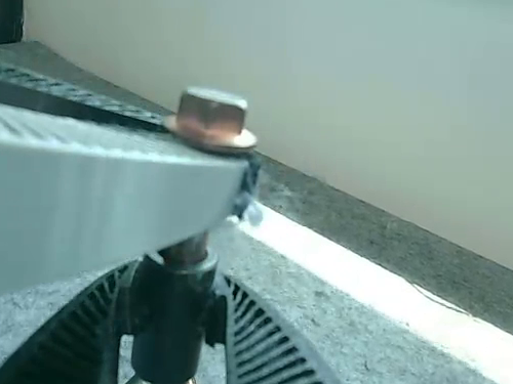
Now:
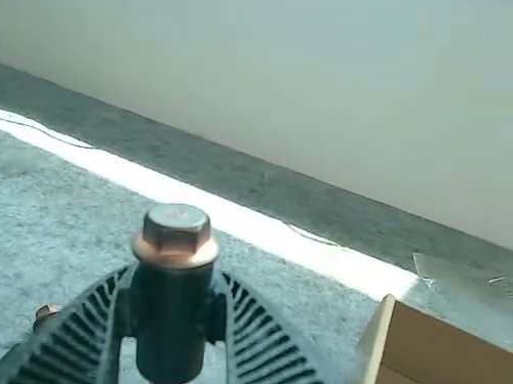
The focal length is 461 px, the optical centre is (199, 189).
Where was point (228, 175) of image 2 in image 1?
[346, 223]
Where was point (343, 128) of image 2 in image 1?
[480, 187]
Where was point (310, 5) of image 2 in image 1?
[455, 58]
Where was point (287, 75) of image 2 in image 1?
[422, 126]
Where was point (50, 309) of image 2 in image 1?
hidden
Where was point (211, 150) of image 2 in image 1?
[329, 194]
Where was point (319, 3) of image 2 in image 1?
[466, 56]
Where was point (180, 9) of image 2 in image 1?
[313, 54]
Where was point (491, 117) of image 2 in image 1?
out of view
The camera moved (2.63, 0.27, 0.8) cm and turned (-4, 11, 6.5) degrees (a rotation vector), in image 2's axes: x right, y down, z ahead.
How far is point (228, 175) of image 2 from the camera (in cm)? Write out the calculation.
Match in image 1: (346, 223)
Lens distortion: small
With the camera's turn undone = (346, 223) rotated by (4, -11, -6.5) degrees = (254, 179)
Disparity in x = 254 - 228 = 26 px
Pixels from centre = 254 - 199 = 55 px
Depth = (focal length * move right - pixels from centre * move ahead) / disparity = (461 * 2.63 - 55 * 0.8) / 26 = (1212.43 - 44) / 26 = 1168.43 / 26 = 44.9 cm
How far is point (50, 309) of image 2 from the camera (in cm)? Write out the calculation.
Match in image 1: hidden, so can't triangulate
Depth by eye ~ 25.3 cm
